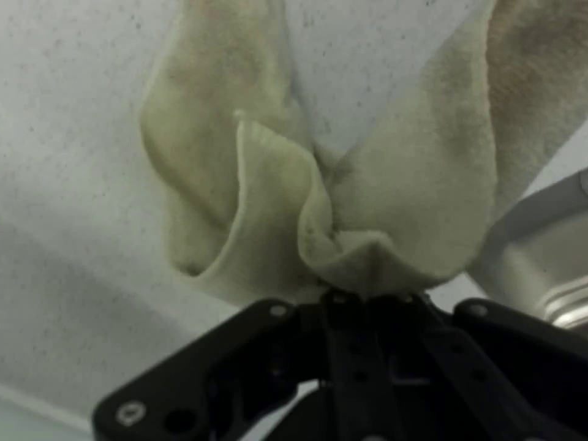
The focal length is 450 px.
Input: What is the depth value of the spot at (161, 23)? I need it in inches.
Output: 8.3 inches
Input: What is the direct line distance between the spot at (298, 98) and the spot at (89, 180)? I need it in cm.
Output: 14.3 centimetres
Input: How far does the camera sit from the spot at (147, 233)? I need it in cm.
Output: 30.6 centimetres
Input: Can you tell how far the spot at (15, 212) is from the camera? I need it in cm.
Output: 28.9 centimetres
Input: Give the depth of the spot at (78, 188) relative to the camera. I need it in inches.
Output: 11.0 inches
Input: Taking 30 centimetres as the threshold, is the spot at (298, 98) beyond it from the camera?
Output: no
